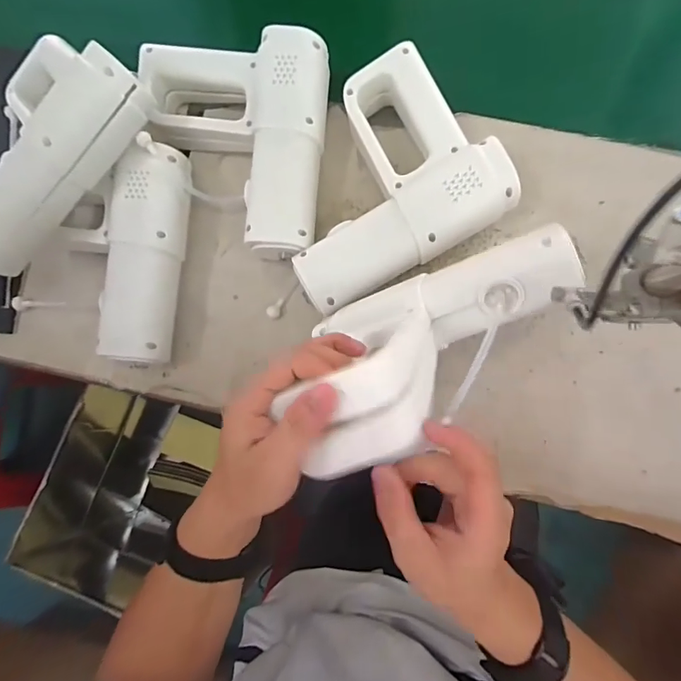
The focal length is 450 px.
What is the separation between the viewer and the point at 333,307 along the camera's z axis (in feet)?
1.328

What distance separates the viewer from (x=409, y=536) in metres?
0.271

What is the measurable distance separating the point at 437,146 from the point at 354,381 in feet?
0.856

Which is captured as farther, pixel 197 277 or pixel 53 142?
pixel 197 277

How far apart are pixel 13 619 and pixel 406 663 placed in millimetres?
940

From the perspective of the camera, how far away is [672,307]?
204mm

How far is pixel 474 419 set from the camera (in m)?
0.419

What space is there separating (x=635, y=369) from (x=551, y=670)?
0.261 metres

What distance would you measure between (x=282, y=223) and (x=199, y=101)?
0.193 meters

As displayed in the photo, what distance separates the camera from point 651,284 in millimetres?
202

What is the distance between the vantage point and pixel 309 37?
0.422 meters

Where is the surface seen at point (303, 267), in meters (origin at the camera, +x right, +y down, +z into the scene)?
(-0.033, -0.065, 0.397)

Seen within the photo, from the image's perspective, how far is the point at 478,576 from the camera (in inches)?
10.88

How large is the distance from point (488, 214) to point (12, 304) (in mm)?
493

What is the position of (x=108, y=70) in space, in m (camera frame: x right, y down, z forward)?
(-0.192, -0.223, 0.370)

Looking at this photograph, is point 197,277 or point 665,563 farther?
point 665,563

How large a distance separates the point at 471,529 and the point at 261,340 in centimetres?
27.0

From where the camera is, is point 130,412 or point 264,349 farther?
point 130,412

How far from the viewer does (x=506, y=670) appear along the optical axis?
305 mm

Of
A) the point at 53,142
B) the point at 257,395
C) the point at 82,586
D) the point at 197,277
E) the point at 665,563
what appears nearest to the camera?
the point at 257,395

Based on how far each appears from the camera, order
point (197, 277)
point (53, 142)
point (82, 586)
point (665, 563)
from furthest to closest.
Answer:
point (82, 586), point (665, 563), point (197, 277), point (53, 142)

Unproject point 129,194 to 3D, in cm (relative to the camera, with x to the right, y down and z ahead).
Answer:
(-19.7, -13.6, 41.8)

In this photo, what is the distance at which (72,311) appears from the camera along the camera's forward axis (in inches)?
19.93
